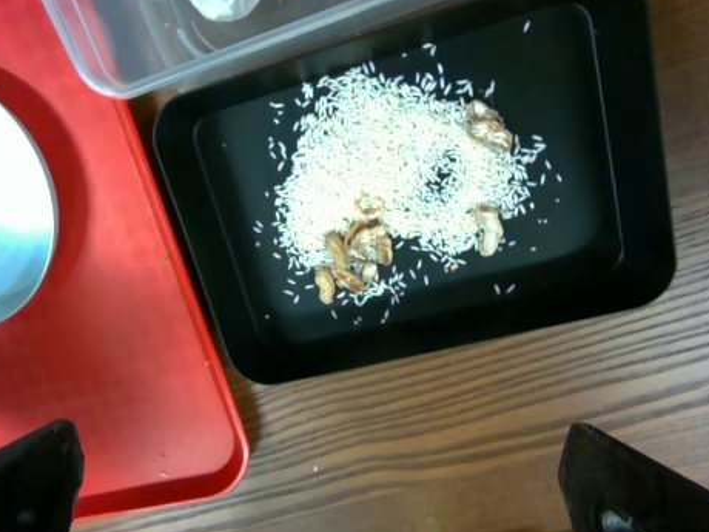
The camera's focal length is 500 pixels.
Seen from the camera, pixel (540, 505) lies at a depth of 38 cm.
Pixel (678, 446) has a depth from the camera of 36 cm.
The distance from pixel (436, 344) to pixel (23, 418) is 33 cm.
The real-world distance between pixel (540, 505) and pixel (418, 262) is approximately 21 cm.
From pixel (678, 446) to pixel (298, 417) it is 27 cm.
